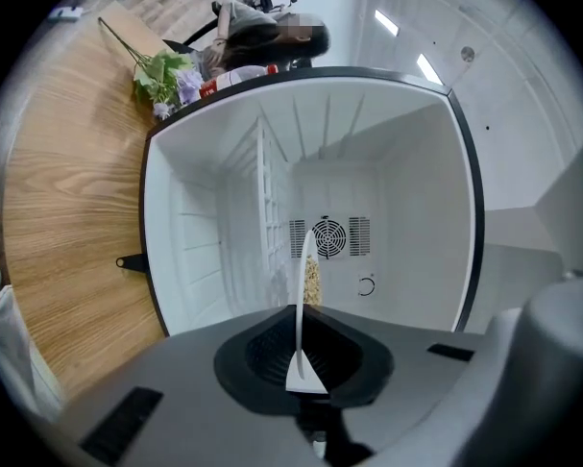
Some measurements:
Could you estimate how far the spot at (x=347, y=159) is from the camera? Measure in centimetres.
Roughly 27.1 centimetres.
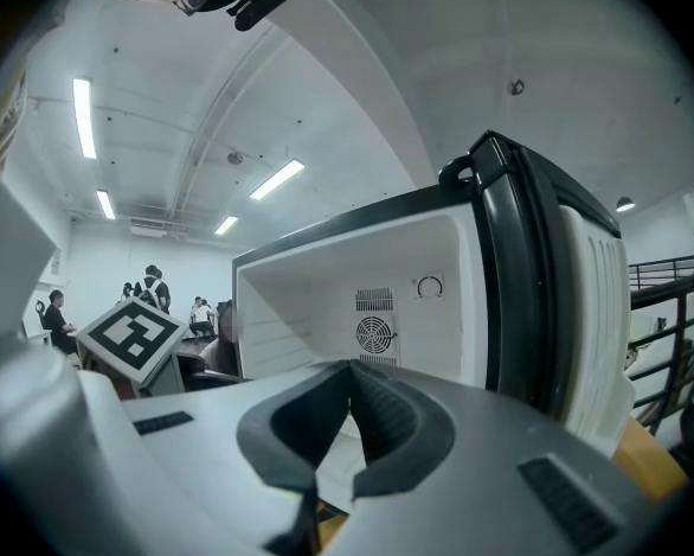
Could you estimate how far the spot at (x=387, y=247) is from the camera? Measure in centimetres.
Roughly 19.7 centimetres.
